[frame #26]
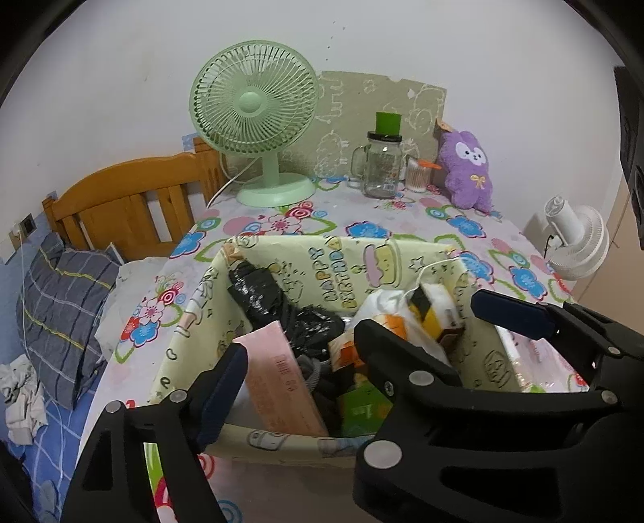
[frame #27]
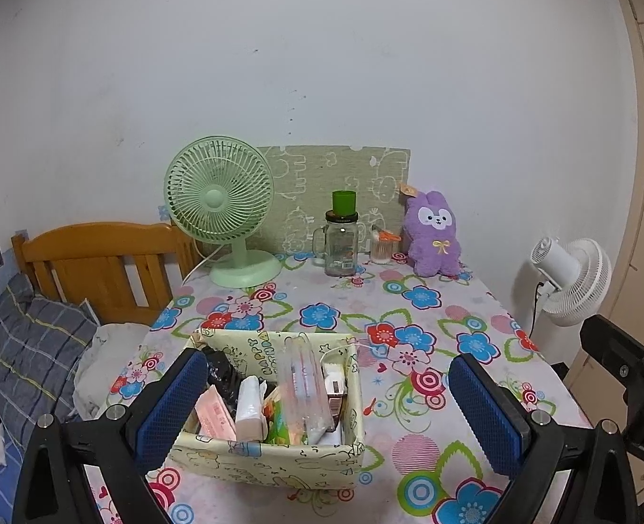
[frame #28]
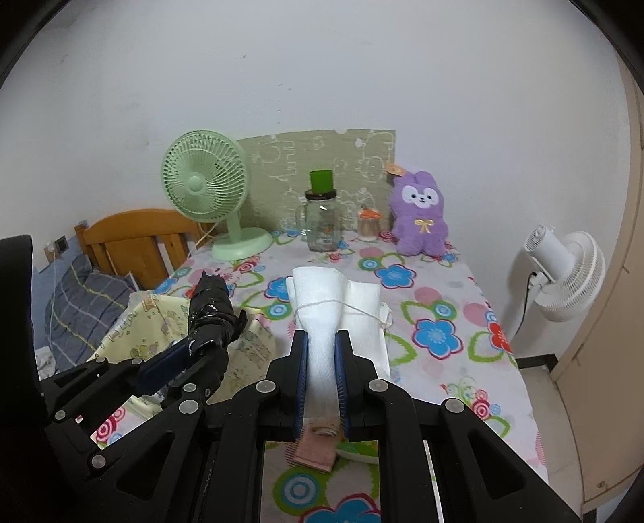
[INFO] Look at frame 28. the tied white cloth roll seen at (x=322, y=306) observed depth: 12.9 cm
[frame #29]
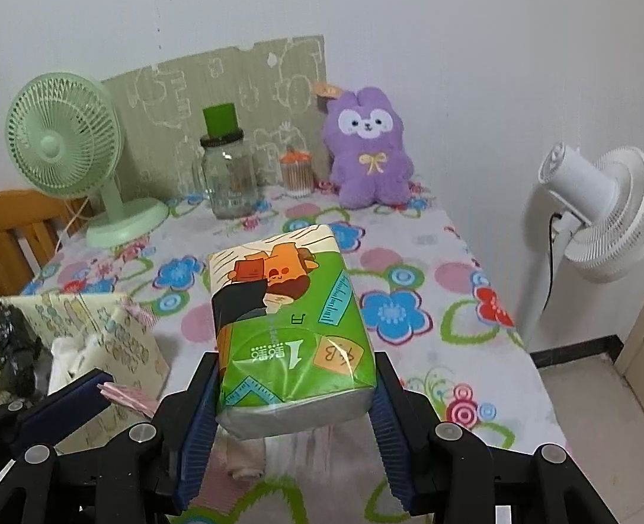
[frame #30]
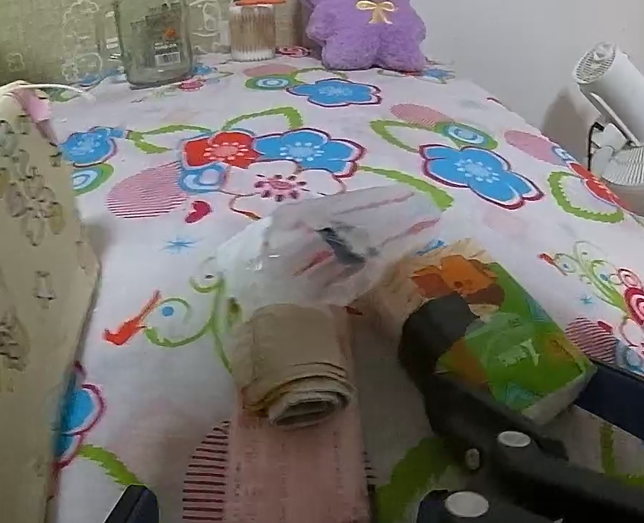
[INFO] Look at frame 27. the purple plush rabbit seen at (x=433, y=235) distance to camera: 65.1 cm
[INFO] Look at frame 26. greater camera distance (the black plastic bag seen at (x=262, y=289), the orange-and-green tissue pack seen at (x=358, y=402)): the black plastic bag
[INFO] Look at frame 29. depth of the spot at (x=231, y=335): 11.4 cm
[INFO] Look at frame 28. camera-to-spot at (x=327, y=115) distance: 54.0 cm
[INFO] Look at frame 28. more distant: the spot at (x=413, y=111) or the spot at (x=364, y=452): the spot at (x=413, y=111)
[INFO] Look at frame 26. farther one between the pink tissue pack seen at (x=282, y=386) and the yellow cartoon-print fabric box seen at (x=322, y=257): the yellow cartoon-print fabric box
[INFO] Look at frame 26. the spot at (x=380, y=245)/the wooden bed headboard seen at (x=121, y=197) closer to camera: the spot at (x=380, y=245)
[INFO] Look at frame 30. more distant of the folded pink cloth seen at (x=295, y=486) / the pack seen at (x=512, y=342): the pack
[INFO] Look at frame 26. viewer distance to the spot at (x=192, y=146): 51.3 cm
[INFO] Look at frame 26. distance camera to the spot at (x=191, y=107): 29.5 cm
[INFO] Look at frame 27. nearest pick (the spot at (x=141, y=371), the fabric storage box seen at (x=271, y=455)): the fabric storage box seen at (x=271, y=455)
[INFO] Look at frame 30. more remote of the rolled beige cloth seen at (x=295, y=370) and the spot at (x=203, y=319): the spot at (x=203, y=319)
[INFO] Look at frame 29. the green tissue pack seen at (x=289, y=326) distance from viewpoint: 11.4 cm
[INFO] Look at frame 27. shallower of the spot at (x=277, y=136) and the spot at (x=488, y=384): the spot at (x=488, y=384)
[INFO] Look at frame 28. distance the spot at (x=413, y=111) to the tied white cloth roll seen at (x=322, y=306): 61.4 cm
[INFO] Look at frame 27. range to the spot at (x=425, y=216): 67.1 cm
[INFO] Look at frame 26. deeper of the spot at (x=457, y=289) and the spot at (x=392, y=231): the spot at (x=392, y=231)
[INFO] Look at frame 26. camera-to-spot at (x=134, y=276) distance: 45.4 cm
